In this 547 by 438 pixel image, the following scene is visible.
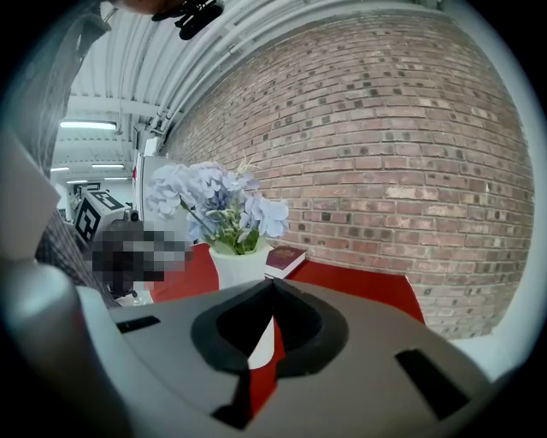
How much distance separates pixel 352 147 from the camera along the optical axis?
0.46 m

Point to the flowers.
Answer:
(210,198)

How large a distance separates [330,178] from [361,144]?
203 millimetres

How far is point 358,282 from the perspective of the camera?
41.2 cm

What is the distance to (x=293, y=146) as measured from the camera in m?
0.62

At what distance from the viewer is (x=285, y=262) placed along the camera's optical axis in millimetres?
493

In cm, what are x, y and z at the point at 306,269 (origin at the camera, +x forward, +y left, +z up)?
(54.6, -15.1, -22.9)

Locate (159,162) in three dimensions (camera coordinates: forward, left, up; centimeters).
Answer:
(93.6, 107.3, 52.9)

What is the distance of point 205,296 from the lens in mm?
66

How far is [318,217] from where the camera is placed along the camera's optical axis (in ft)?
1.94

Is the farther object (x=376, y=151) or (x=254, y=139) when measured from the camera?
(x=254, y=139)

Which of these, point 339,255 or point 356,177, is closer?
point 356,177

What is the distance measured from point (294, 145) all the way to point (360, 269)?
678 millimetres

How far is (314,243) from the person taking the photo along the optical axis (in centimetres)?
61.5

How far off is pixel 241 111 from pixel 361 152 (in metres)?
0.89

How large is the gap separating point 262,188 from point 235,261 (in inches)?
25.93

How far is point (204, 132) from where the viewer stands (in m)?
1.13

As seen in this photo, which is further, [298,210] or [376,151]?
[298,210]
